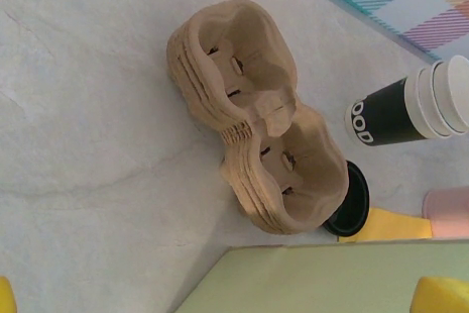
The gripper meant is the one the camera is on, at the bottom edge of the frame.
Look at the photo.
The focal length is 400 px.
pointing line of jaws within 0.9 inches of the brown pulp cup carrier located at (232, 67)
Answer yes or no. Answer: no
To get my fingers lined up with the black lid, which way and how far do I move sideways? A rough figure will do. Answer: right: 7 inches
What is the distance between the camera and the black lid? A rough figure will do. Answer: about 18 inches
